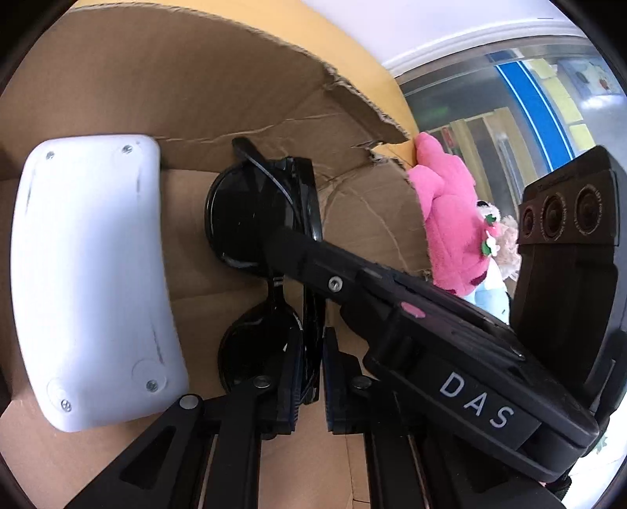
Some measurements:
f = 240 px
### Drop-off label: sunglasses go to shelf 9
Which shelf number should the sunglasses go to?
The sunglasses should go to shelf 9.

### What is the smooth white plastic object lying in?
The cardboard box.

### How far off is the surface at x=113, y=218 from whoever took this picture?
The distance between the camera and the surface at x=113, y=218 comes out to 0.052 m.

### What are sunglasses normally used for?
Shielding the eyes from bright sunlight.

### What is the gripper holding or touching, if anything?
The gripper's jaws are at a pair of black sunglasses.

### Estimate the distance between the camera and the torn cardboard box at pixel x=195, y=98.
The distance between the lens and the torn cardboard box at pixel x=195, y=98 is 0.059 m.

